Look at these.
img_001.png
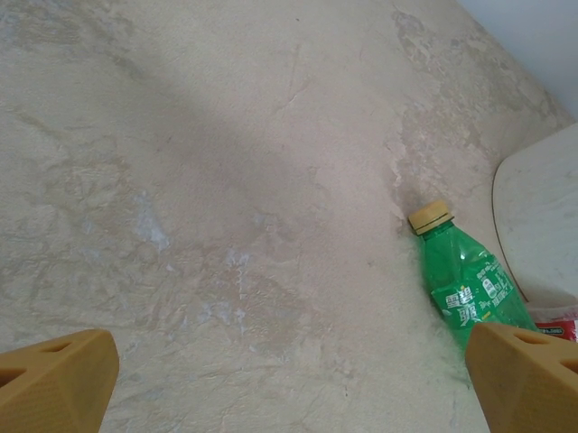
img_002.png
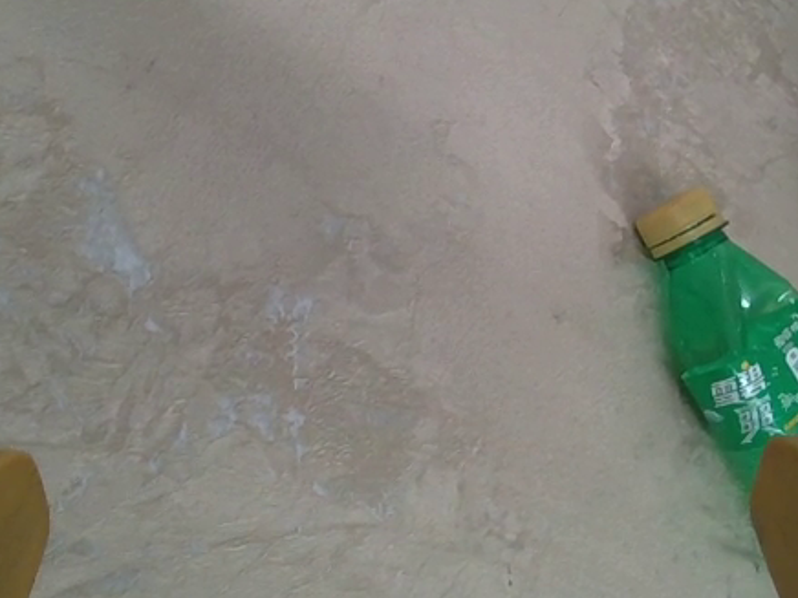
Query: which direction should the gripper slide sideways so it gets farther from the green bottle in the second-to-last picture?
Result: Left
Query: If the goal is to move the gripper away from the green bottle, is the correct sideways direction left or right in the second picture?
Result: Left
